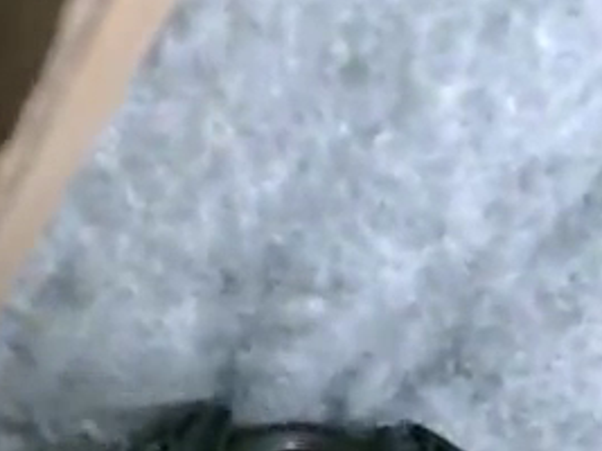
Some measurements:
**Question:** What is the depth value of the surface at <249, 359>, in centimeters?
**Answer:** 14.1 cm

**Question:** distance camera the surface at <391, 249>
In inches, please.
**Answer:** 5.3 in

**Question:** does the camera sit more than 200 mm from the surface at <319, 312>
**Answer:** no

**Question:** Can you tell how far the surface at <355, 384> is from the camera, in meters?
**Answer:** 0.144 m

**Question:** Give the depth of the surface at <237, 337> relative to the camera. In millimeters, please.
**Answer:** 139 mm

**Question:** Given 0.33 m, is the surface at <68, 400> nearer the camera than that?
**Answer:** yes

